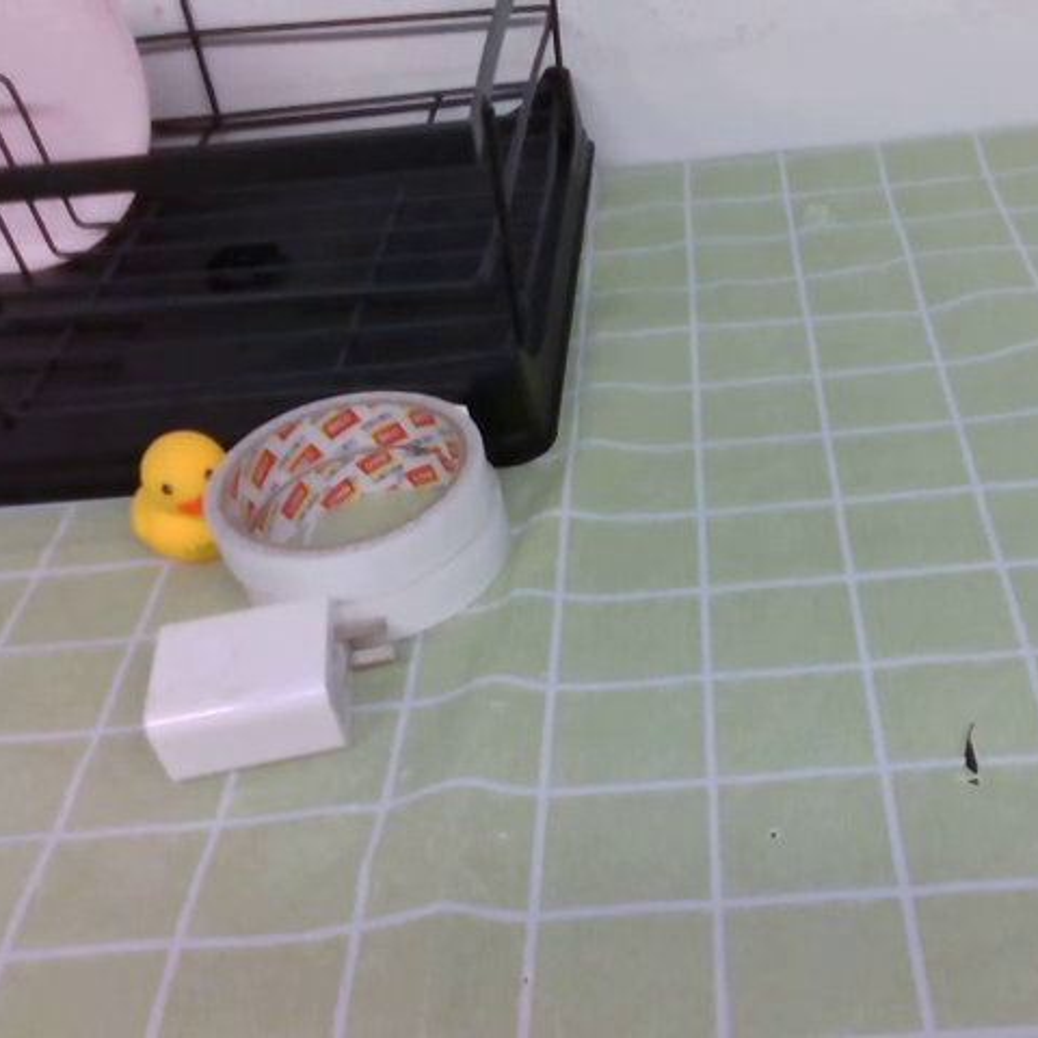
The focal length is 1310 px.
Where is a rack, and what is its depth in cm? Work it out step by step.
Pixel: (329, 247)
Edge pixels: (89, 251), (580, 251)
Size in the image = 580 - 89 = 491 px
Real size ≈ 22.1 cm
Distance from the camera = focal length × real size / size in the image = 1310 × 22.1 / 491 = 59.0 cm
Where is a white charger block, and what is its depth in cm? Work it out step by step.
Pixel: (254, 682)
Edge pixels: (231, 612), (261, 763)
Size in the image = √((261 - 231)² + (763 - 612)²) = 154 px
Real size ≈ 4.5 cm
Distance from the camera = focal length × real size / size in the image = 1310 × 4.5 / 154 = 38.3 cm
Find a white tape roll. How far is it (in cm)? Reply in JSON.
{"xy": [325, 463], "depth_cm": 46.8}
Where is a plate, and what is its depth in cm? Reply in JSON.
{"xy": [70, 59], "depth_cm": 57.3}
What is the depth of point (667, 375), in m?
0.505
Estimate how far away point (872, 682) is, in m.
0.385
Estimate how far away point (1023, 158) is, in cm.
61.0
